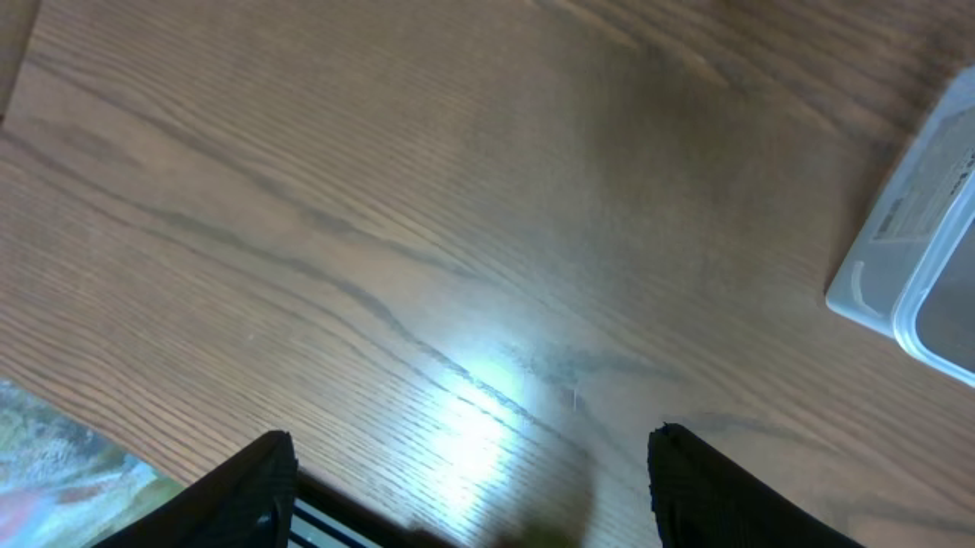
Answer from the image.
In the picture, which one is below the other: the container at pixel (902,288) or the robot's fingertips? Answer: The robot's fingertips
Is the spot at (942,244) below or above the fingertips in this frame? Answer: Above
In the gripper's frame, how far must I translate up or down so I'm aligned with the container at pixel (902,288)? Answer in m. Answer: Down: 0.032 m
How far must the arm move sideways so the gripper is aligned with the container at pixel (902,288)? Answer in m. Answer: Right: 0.190 m
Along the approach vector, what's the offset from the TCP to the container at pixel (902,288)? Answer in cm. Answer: 13.0 cm
